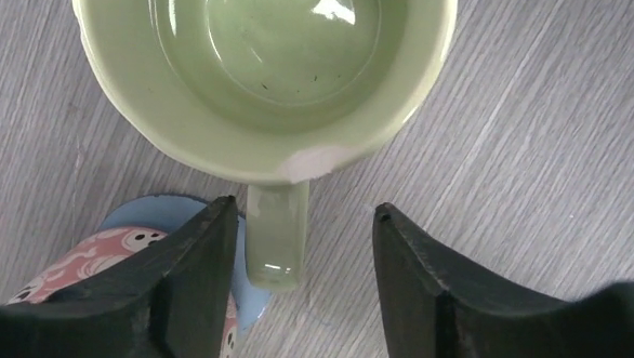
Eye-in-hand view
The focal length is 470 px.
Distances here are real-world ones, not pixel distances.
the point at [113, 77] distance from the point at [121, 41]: 9 millimetres
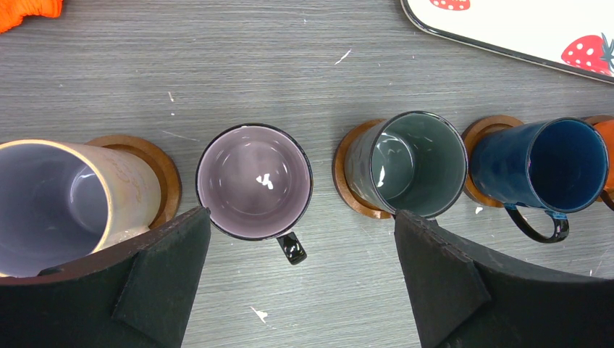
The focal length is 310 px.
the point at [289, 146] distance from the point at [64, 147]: 186 millimetres
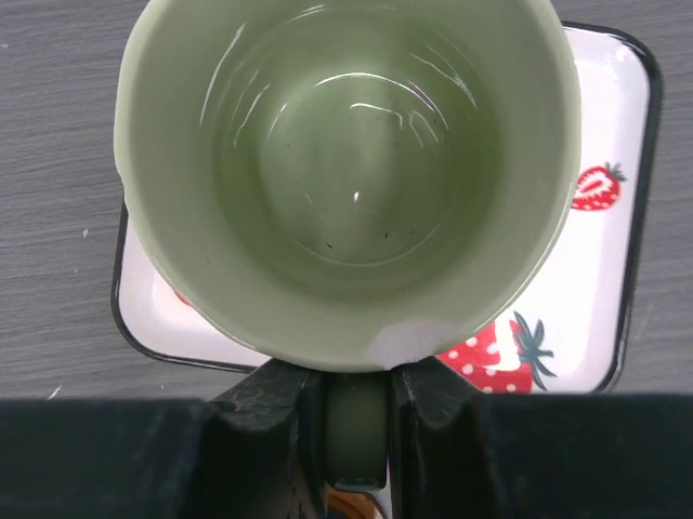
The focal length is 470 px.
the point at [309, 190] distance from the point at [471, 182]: 44 millimetres
